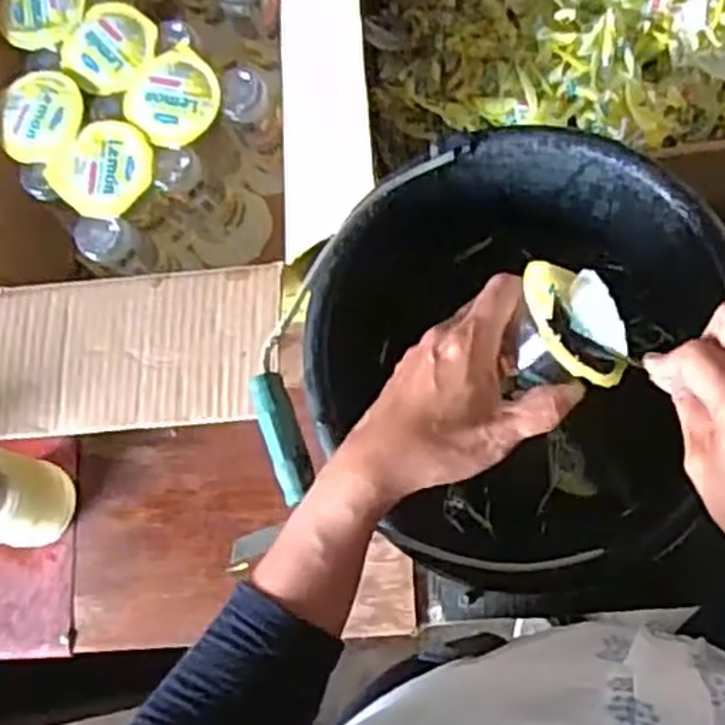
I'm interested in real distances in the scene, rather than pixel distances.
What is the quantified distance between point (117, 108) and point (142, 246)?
0.104m

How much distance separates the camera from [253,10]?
741 millimetres

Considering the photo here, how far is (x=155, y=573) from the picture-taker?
742mm

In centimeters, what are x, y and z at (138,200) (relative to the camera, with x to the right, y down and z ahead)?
(-16.6, -11.9, 70.9)

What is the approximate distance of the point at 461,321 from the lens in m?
0.433

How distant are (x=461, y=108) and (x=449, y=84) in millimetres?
20

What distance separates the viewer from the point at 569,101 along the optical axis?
634mm

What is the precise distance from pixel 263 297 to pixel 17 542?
0.997 feet

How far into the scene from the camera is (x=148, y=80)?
72.2 centimetres

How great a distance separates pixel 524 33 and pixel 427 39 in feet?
0.257

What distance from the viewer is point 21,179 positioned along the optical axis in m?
0.720

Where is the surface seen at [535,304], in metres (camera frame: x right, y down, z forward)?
(0.089, -0.027, 0.420)

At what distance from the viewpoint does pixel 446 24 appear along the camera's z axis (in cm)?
67.2

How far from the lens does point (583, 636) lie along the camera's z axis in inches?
14.35

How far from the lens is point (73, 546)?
2.504 feet

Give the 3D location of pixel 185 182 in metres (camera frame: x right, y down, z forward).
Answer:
(-0.129, -0.133, 0.702)
